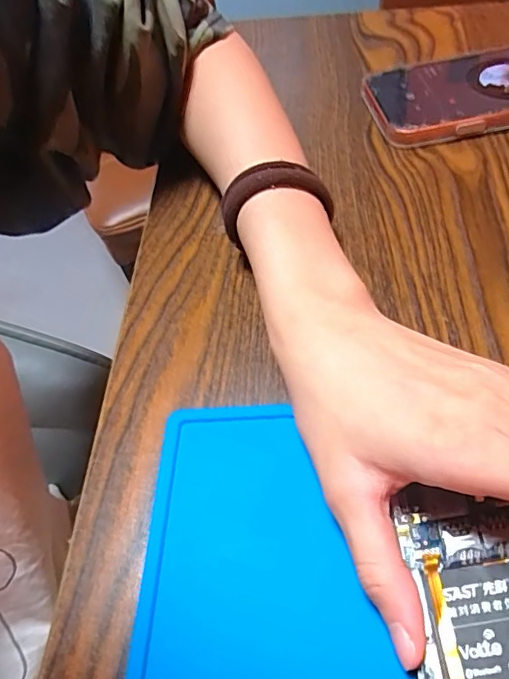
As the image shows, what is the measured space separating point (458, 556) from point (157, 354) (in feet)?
0.531

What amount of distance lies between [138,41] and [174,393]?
179 mm

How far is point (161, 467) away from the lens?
0.708ft

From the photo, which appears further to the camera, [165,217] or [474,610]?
[165,217]

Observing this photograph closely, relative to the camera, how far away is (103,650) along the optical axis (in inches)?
6.97

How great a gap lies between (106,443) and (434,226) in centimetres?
20.4

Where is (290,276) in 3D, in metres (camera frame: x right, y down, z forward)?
(0.017, -0.026, 0.218)

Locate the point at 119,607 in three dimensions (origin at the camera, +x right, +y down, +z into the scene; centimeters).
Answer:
(-4.7, 9.7, 18.5)

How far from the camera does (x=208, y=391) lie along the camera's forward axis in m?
0.238

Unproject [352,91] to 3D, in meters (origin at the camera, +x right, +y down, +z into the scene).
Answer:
(0.075, -0.180, 0.382)

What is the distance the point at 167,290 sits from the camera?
28.1cm

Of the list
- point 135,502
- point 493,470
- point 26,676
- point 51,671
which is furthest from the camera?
point 26,676

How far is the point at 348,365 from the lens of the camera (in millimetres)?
188

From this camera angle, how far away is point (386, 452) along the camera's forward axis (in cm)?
16.2

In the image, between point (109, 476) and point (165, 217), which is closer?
point (109, 476)

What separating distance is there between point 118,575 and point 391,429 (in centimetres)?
11.6

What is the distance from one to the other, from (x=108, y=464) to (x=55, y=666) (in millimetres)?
74

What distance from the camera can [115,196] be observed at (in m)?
0.809

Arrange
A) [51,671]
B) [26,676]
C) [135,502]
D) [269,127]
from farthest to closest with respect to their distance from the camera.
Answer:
[26,676], [269,127], [135,502], [51,671]

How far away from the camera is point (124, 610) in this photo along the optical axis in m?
0.184

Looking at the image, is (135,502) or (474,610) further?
(135,502)

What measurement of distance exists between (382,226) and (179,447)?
0.166 metres

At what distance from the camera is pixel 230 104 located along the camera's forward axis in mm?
294
